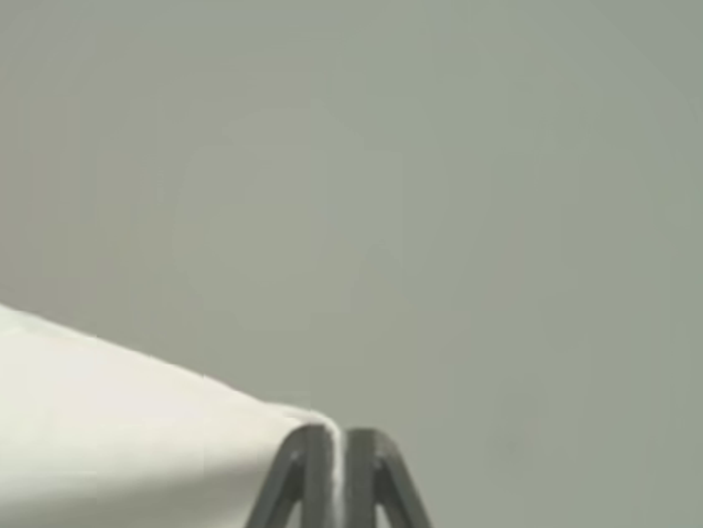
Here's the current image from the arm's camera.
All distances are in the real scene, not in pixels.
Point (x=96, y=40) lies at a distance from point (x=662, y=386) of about 24.5 centimetres.
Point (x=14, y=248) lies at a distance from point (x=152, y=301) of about 5.0 centimetres.
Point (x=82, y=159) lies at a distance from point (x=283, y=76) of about 7.2 centimetres.
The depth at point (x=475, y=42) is 29.7 centimetres.
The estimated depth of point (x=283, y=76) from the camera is 28.3 centimetres.
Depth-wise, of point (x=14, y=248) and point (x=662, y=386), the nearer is point (x=14, y=248).
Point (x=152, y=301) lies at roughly 29.0 centimetres from the camera.
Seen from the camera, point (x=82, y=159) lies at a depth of 27.1 centimetres.
